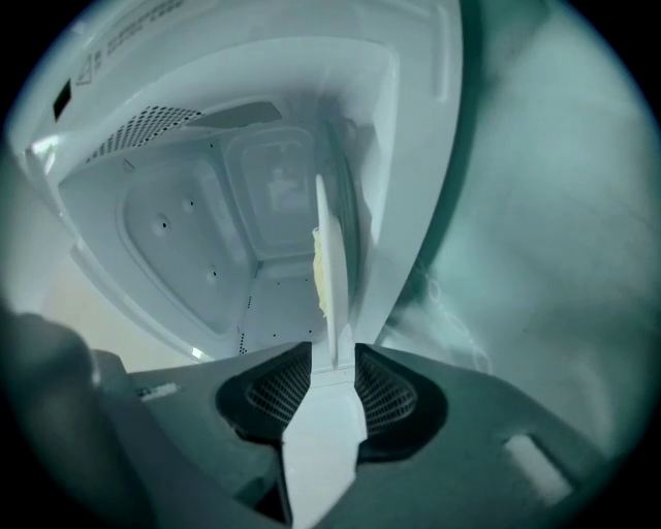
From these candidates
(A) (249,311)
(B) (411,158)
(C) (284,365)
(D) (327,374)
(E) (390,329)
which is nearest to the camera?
(B) (411,158)

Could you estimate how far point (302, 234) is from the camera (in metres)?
0.361

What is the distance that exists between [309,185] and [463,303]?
30.2cm

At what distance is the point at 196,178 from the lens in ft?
0.557

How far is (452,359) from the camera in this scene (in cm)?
7.9

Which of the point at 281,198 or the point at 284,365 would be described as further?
the point at 281,198

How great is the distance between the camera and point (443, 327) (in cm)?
8.9

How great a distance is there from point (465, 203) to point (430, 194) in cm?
2.6

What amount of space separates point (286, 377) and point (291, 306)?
23.0cm

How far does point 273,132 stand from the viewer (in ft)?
0.669

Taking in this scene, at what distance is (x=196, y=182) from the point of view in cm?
17.3

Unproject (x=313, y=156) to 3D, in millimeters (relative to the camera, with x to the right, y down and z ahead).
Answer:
(-34, -193, 244)

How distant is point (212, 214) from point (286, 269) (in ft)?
0.654

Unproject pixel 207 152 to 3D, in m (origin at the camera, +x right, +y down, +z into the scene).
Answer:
(-0.184, -0.165, 0.161)

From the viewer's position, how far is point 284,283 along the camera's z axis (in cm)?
34.0

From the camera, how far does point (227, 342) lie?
0.190 meters

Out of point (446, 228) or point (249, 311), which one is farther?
point (249, 311)
